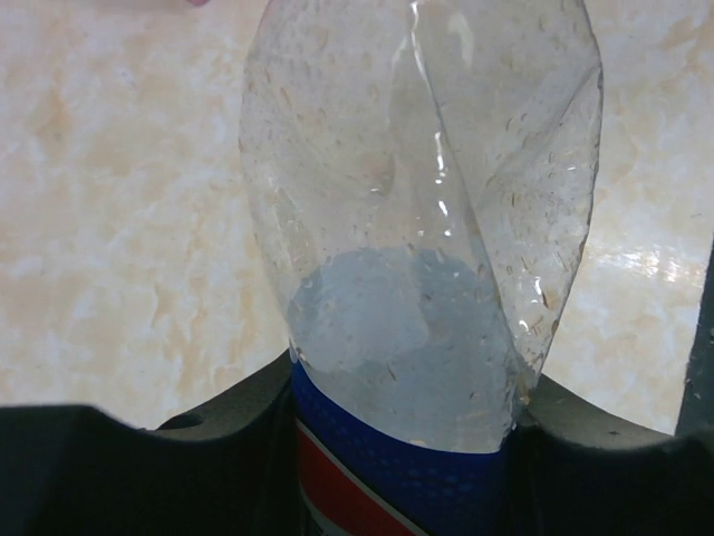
Work out how far the spot at column 206, row 284 is from the spot at column 602, row 403. Report lengths in centimeters. Tell me briefly. -> Looks like 24.2 centimetres.
Work out how far the spot at column 31, row 24 is from the spot at column 572, row 341. Report lengths in centimeters. Tell me briefly. -> Looks like 46.7 centimetres.
Work out how far the spot at column 252, row 235 is from the spot at column 19, row 480. Report lengths in centimeters. Tell me briefly. -> Looks like 28.7 centimetres.
Is it the spot at column 691, row 403 or the spot at column 206, row 284 that's farther from the camera? Tell me briefly. -> My answer is the spot at column 206, row 284.
How much larger is the depth of the spot at column 252, row 235 than that of the spot at column 19, row 480, in centimeters? Tell me briefly. -> The spot at column 252, row 235 sits 28.1 centimetres further back.
Is the camera closer to the spot at column 31, row 24 than to the spot at column 602, row 403? Answer yes or no. -> no
How far off is the spot at column 572, row 341 from whoever took this picture, in centimeters? Tell me briefly. -> I'd say 25.6 centimetres.
